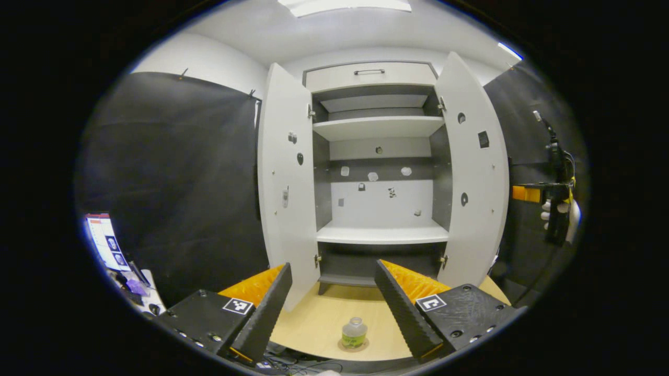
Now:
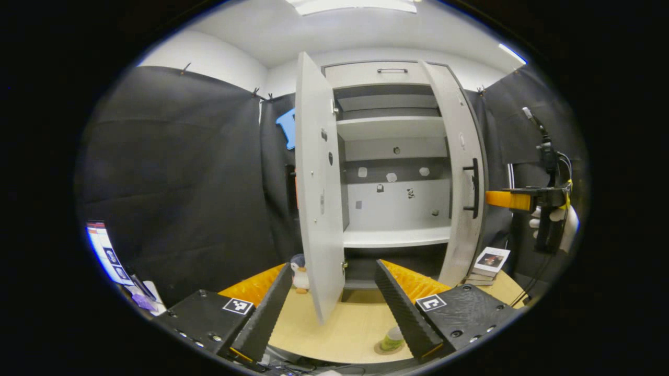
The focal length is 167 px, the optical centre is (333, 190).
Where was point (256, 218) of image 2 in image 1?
[249, 212]
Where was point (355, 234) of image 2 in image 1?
[337, 230]
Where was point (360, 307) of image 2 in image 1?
[335, 301]
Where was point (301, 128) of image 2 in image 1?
[263, 132]
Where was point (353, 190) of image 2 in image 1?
[336, 188]
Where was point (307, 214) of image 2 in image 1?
[265, 206]
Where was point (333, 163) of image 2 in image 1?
[303, 163]
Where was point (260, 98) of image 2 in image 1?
[256, 99]
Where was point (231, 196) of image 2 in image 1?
[226, 192]
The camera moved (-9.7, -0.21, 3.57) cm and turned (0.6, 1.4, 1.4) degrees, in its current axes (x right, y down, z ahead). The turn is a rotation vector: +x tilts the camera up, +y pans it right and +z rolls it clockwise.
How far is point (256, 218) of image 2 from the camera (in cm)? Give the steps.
Same point in image 1: (249, 212)
Lens distortion: too large to triangulate
Estimated depth ~ 99.1 cm
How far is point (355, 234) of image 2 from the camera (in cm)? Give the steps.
Same point in image 1: (337, 230)
Lens distortion: too large to triangulate
Estimated depth ~ 59.1 cm
